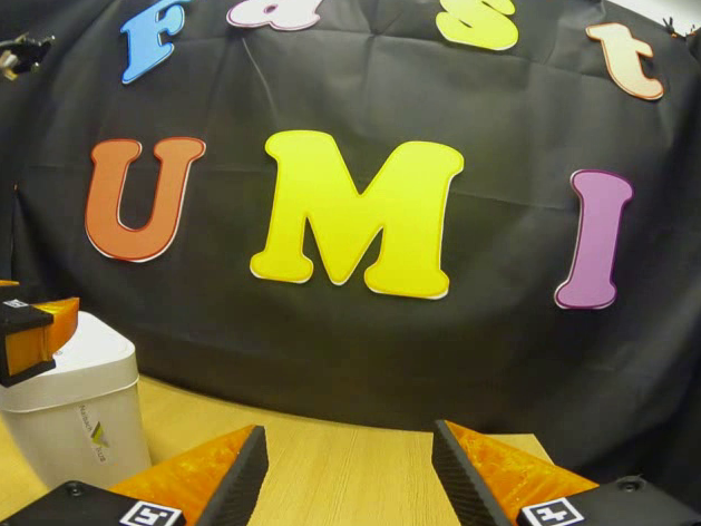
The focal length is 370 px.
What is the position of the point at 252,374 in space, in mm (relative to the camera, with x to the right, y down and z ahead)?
(-194, 249, 650)

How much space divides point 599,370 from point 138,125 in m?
1.171

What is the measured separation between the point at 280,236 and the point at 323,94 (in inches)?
12.97

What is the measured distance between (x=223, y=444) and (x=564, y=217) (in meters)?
0.654

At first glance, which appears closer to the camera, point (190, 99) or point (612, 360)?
point (612, 360)

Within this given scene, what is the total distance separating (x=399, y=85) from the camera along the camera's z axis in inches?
24.09

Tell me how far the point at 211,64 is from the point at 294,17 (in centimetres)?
23.3

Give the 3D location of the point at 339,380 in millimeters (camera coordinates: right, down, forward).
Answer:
(-21, 251, 638)

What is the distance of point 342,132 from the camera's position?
61.3 cm

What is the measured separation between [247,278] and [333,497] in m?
0.451

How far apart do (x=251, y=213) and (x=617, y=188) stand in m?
0.719

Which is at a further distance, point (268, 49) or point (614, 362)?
point (268, 49)

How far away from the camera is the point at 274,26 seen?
0.638 m

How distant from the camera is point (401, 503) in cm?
43.1

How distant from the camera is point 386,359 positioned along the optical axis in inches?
24.27

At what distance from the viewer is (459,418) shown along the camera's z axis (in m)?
0.636

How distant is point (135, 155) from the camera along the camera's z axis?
0.649 m

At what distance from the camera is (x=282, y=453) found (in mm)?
536

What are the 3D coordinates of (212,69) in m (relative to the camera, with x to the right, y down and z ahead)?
(-0.307, -0.491, 0.641)

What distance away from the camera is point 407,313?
23.58 inches
